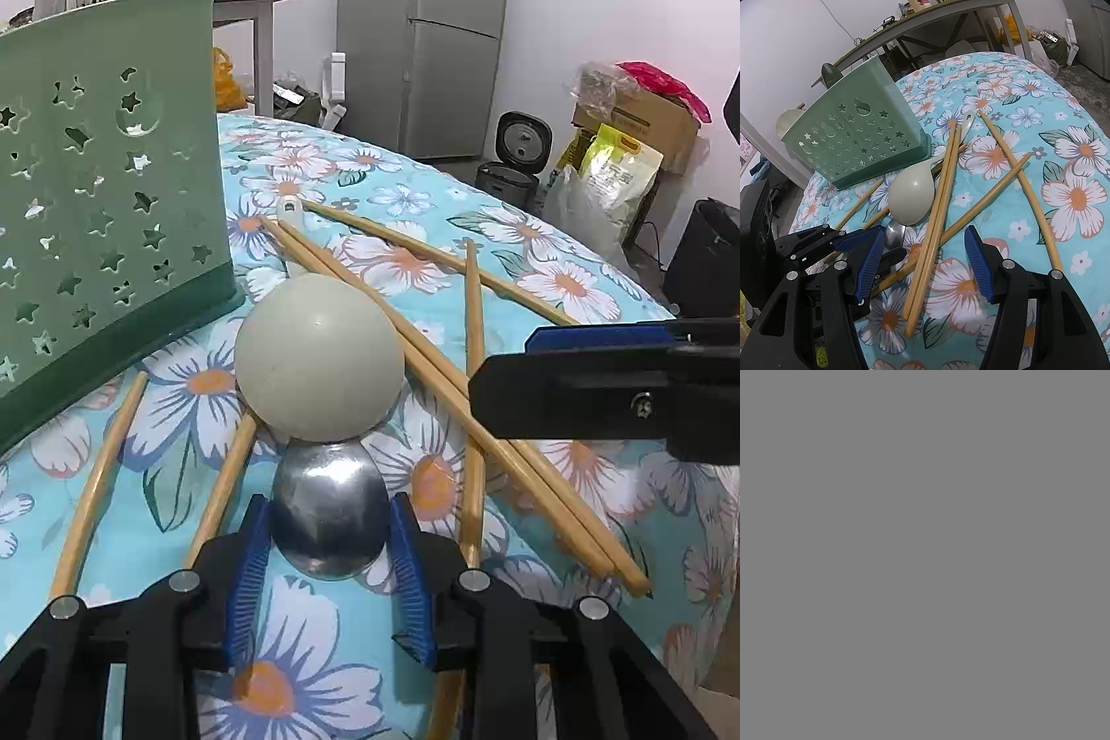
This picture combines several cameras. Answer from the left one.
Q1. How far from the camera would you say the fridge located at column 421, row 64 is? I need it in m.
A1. 1.273 m

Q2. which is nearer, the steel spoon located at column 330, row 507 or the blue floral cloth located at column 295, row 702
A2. the blue floral cloth

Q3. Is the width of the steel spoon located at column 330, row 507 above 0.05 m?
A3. no

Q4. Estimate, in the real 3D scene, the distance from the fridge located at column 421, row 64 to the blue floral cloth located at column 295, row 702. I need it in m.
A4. 2.007 m

